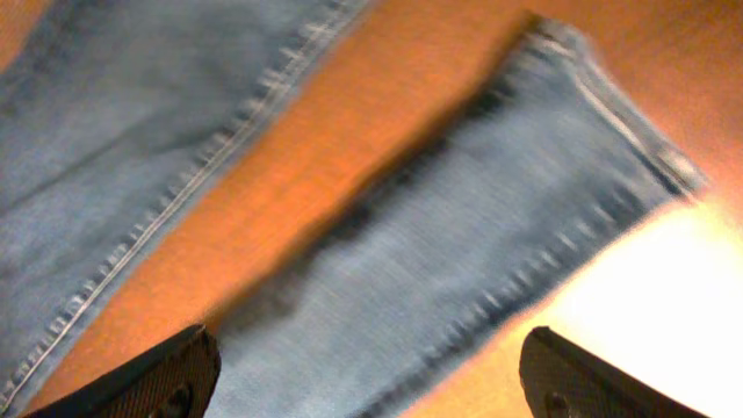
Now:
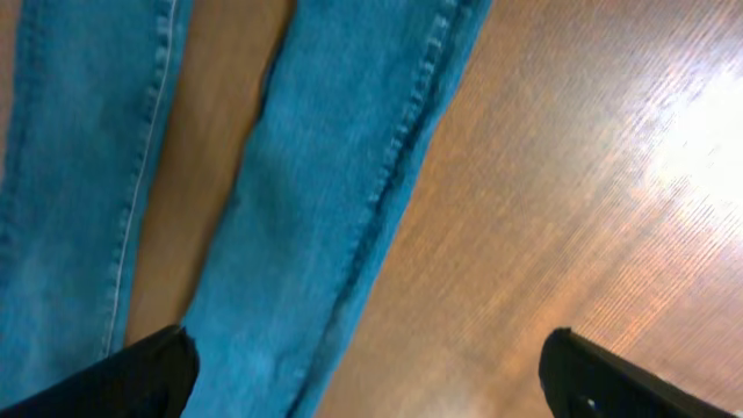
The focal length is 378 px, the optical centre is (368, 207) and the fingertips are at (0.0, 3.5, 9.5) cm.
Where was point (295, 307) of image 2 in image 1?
out of view
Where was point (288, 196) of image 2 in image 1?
[343, 319]
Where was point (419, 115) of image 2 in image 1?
[517, 298]
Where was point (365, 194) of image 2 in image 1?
[423, 344]
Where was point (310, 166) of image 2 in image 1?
[380, 297]
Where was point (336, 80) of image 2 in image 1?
[451, 232]
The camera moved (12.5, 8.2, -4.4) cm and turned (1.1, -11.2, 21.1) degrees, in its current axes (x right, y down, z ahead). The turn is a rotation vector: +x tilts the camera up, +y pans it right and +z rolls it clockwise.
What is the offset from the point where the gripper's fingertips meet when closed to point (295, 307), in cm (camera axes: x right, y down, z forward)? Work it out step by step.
Same point in image 1: out of view, so can't triangulate
Estimated depth ≈ 32.6 cm
Right of the camera = (x - centre x) * depth / focal length = (295 - 368) * 32.6 / 378 = -6.3 cm
Down from the camera = (y - centre y) * depth / focal length = (307 - 207) * 32.6 / 378 = 8.6 cm
From the fingertips = (right, down, depth) - fingertips = (-6.3, 8.6, 32.6) - (0.0, 3.5, 9.5) = (-6.3, 5.1, 23.1) cm
Between the fingers? no
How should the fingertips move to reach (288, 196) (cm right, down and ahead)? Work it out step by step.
Same point in image 1: (343, 319)
Lens distortion: small
With the camera's turn undone = (343, 319) rotated by (-1.1, 11.2, -21.1) degrees = (460, 317)
Parallax in x = 460 - 288 = 172 px
Pixels from centre = 460 - 368 = 92 px
Depth = (focal length * move right - pixels from centre * move ahead) / parallax = (378 * 12.5 - 92 * (-4.4)) / 172 = (4725 - (-404.8)) / 172 = 5129.8 / 172 = 29.8 cm
Right of the camera = (x - centre x) * depth / focal length = (288 - 368) * 29.8 / 378 = -6.3 cm
Down from the camera = (y - centre y) * depth / focal length = (196 - 207) * 29.8 / 378 = -0.9 cm
From the fingertips = (right, down, depth) - fingertips = (-6.3, -0.9, 29.8) - (0.0, 3.5, 9.5) = (-6.3, -4.4, 20.3) cm
Between the fingers? no
